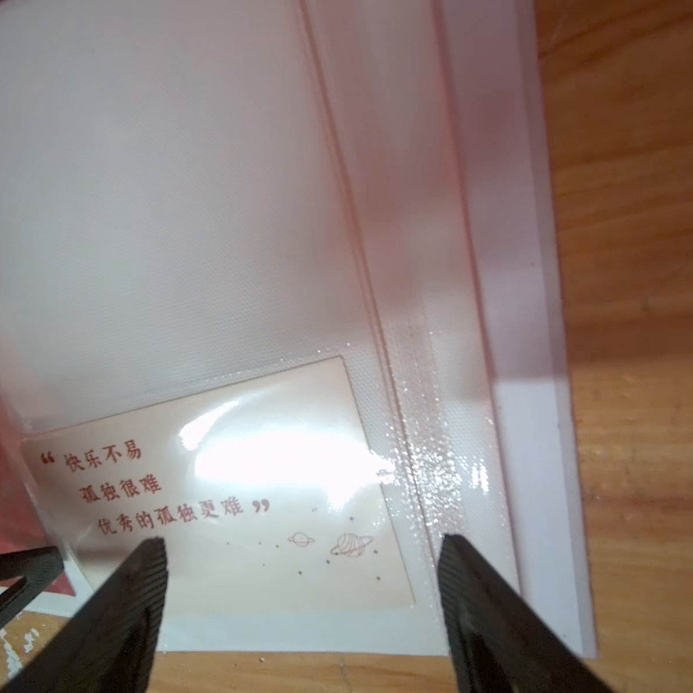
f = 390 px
the curled page at (x=121, y=209) relative to the jaws, all three axes please
A rough figure will do. 63 mm to the left, 66 mm up, 73 mm forward
What's the approach distance from the fingertips to the white card at (x=242, y=509)? A rough figure will do. 52 mm
Is the white card at (x=242, y=509) right of the gripper or left of it? left
